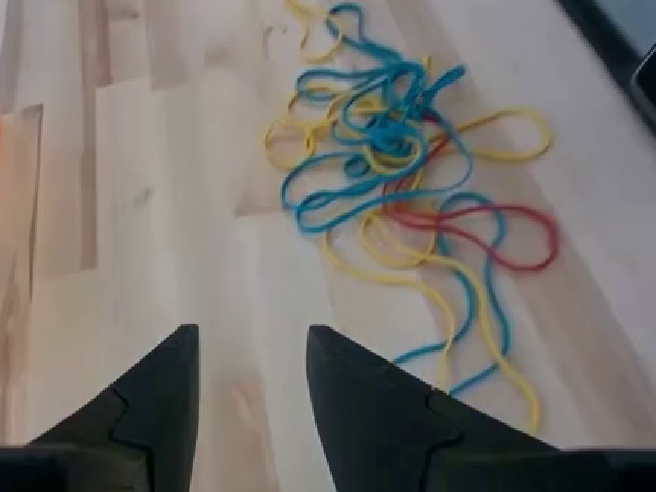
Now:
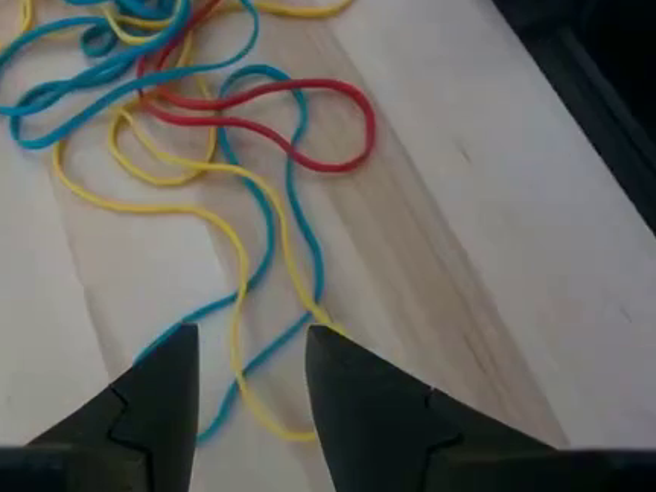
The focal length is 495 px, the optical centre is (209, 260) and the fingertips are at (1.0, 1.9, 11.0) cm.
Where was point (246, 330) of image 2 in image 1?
[450, 369]
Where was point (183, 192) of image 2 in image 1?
[409, 272]
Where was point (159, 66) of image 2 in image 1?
[397, 187]
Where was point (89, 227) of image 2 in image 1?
[344, 288]
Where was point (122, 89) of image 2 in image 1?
[373, 201]
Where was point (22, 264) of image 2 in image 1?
[299, 305]
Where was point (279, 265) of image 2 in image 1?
[477, 328]
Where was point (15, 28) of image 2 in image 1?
[302, 155]
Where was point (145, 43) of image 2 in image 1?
[392, 173]
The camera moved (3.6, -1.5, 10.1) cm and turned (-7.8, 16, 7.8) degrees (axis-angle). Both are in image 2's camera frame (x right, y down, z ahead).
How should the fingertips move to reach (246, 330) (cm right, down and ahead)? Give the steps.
Match in image 1: (450, 369)
Lens distortion: small
With the camera's turn undone = (450, 369) rotated by (7.8, -16, -7.8) degrees = (300, 272)
Parallax in y = 272 - 330 = -58 px
Pixels from centre = 272 - 260 = 12 px
Depth = (focal length × move down - pixels from centre × move ahead) / parallax = (495 × (-1.5) - 12 × 10.1) / (-58) = (-742.5 - 121.2) / (-58) = -863.7 / (-58) = 14.9 cm
Right of the camera = (x - centre x) × depth / focal length = (246 - 209) × 14.9 / 495 = 1.1 cm
Down from the camera = (y - centre y) × depth / focal length = (330 - 260) × 14.9 / 495 = 2.1 cm
From the fingertips = (right, down, depth) - fingertips = (1.1, 2.1, 14.9) - (1.0, 1.9, 11.0) = (0.1, 0.2, 3.9) cm
Would the fingertips close on that exact spot? no
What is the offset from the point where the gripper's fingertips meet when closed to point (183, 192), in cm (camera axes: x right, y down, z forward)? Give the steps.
Match in image 1: (409, 272)
Lens distortion: small
With the camera's turn undone = (409, 272) rotated by (7.8, -16, -7.8) degrees = (258, 189)
Parallax in x = 258 - 183 = 75 px
Pixels from centre = 258 - 209 = 49 px
Depth = (focal length × move right - pixels from centre × move ahead) / parallax = (495 × 3.6 - 49 × 10.1) / 75 = (1782 - 494.9) / 75 = 1287.1 / 75 = 17.2 cm
Right of the camera = (x - centre x) × depth / focal length = (183 - 209) × 17.2 / 495 = -0.9 cm
Down from the camera = (y - centre y) × depth / focal length = (192 - 260) × 17.2 / 495 = -2.4 cm
From the fingertips = (right, down, depth) - fingertips = (-0.9, -2.4, 17.2) - (1.0, 1.9, 11.0) = (-1.9, -4.3, 6.2) cm
Would the fingertips close on that exact spot? no
